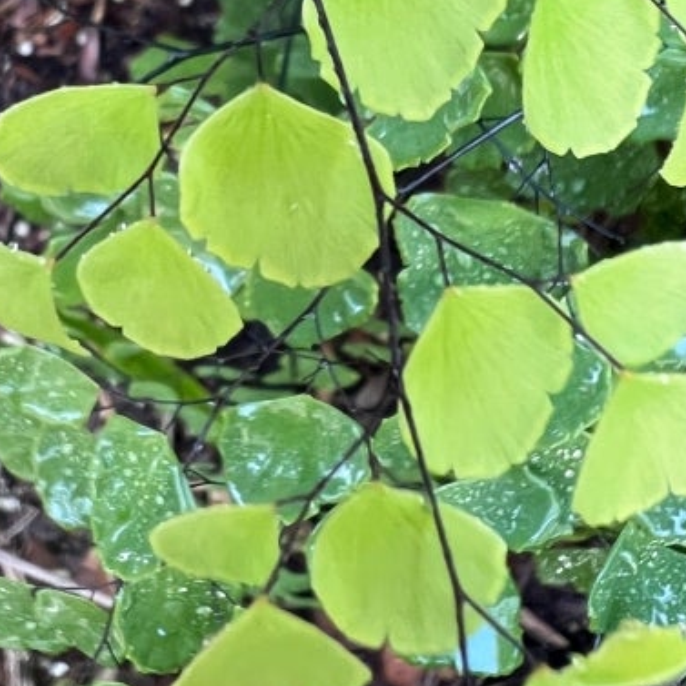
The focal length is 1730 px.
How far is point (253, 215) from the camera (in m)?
0.150
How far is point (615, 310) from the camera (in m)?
0.163
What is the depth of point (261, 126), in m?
0.149
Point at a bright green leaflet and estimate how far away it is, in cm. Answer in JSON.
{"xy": [683, 441], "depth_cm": 15.8}
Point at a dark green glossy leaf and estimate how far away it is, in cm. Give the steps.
Location: (475, 248)
Endpoints: (403, 255), (579, 239)
Size in the image = √((579 - 403)² + (255 - 239)²) = 177 px
Physical size ≈ 2.2 cm
Distance = focal length × physical size / size in the image = 1730 × 2.2 / 177 = 21.5 cm
